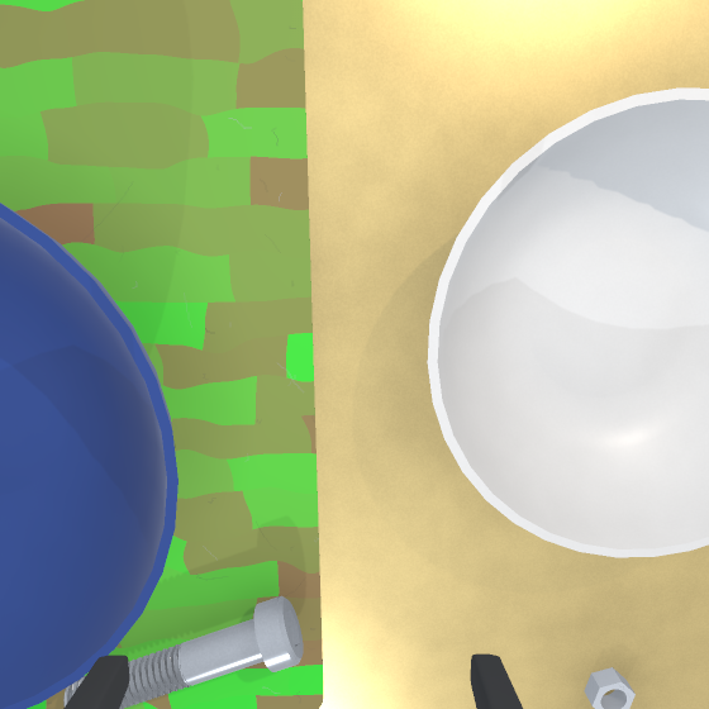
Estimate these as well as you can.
Is the surface at x=115, y=591 more remote from the camera than the surface at x=607, y=636? True or false?
False
What depth does the camera see the bowl @ x=588, y=332 at in cm? Number only.
22.3
Please report the distance between the lens and the bolt @ x=217, y=655. Use cm. Number only.
23.0
Estimate the camera's range to the nut @ x=607, y=684. Use cm. Number only.
25.7
What's the camera's distance to the surface at x=155, y=531 in cm? Number only.
18.7
depth of the surface at x=172, y=161
Use cm. Number only.
20.5
In this photo, does the surface at x=415, y=15 lie less than 30 centimeters from the point the shot was taken from? True or false?
True
